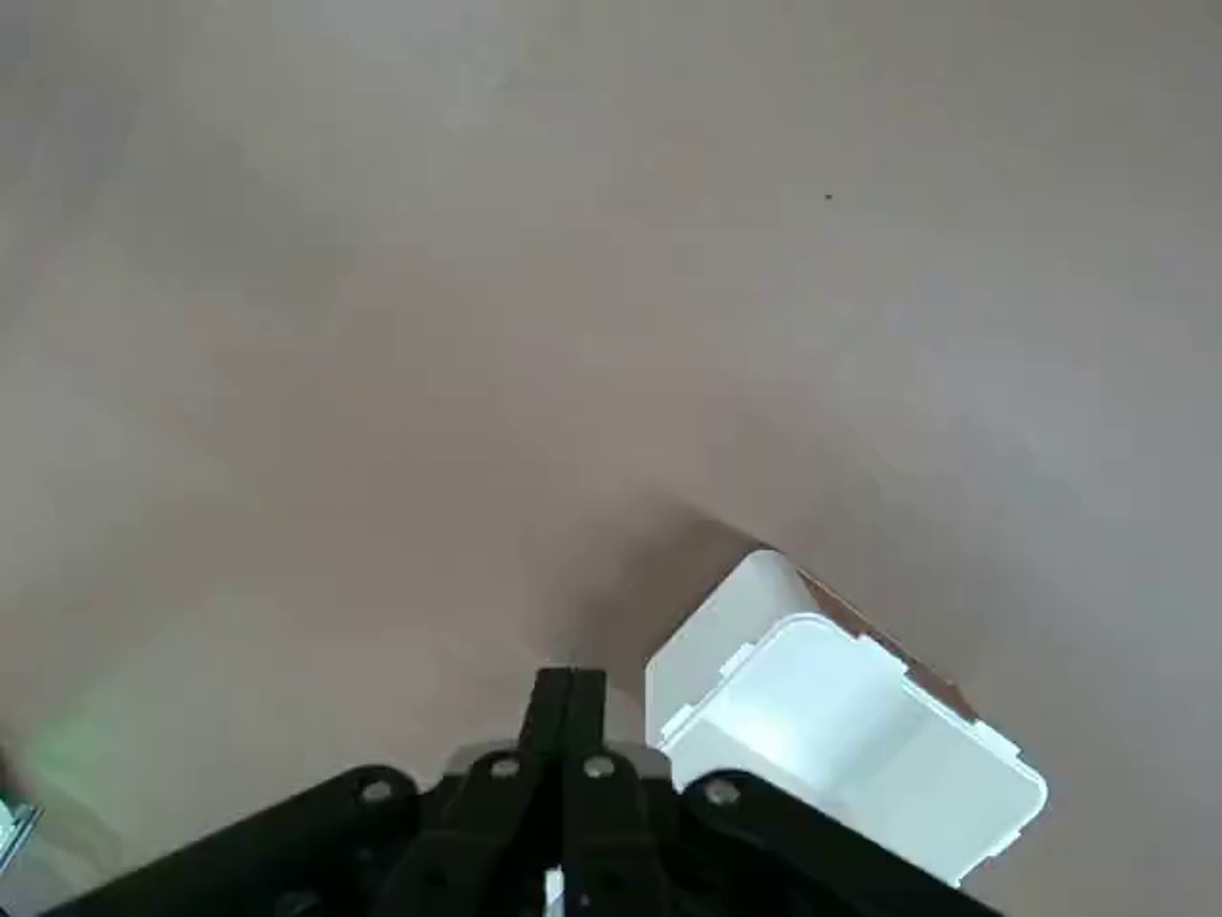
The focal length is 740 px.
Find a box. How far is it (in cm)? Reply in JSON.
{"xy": [841, 723], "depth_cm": 54.1}
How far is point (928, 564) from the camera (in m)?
0.509
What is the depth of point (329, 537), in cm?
49.3
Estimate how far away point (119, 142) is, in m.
0.411
